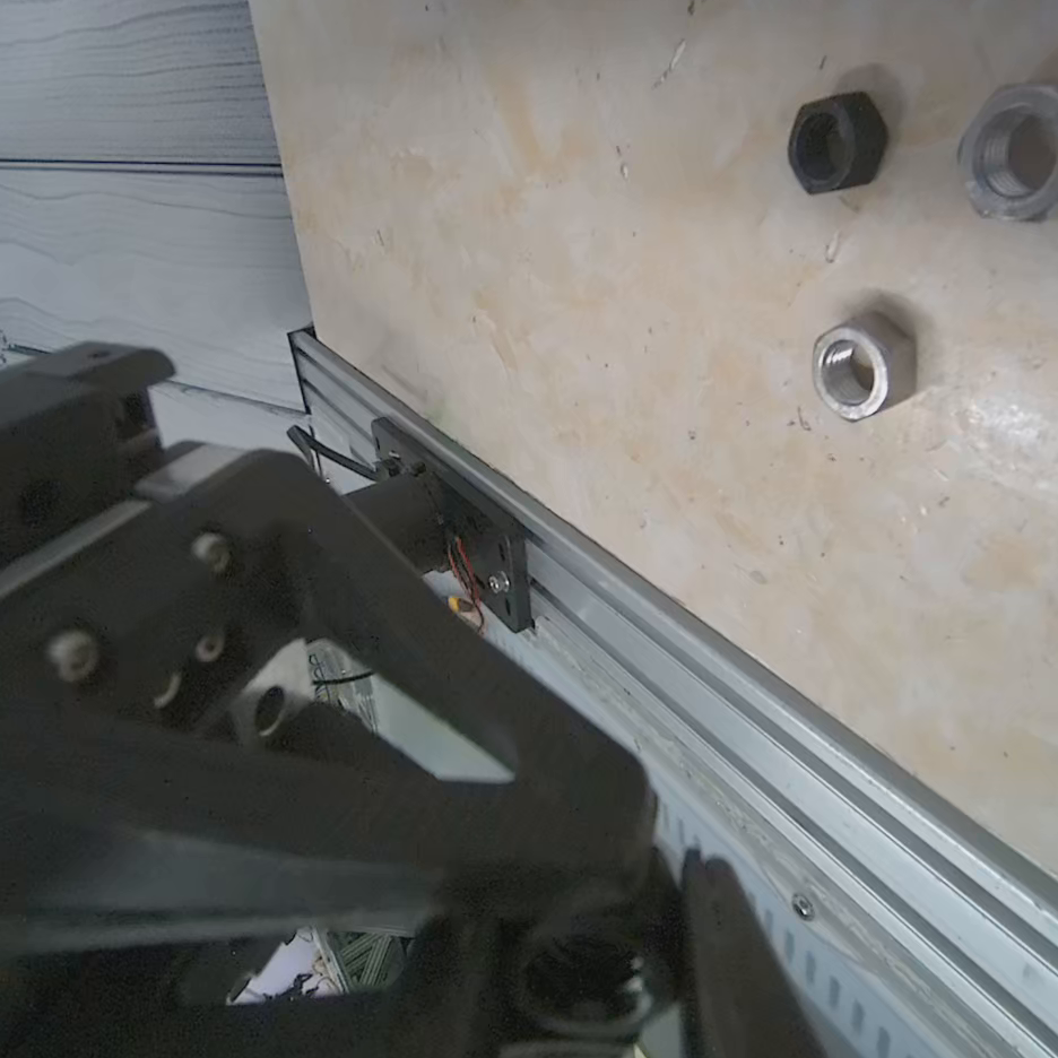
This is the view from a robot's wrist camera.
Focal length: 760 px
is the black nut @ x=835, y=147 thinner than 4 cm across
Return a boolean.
True
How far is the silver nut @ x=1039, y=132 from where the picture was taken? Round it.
Approx. 15 cm.
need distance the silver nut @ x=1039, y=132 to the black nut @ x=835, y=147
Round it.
Approx. 5 cm.
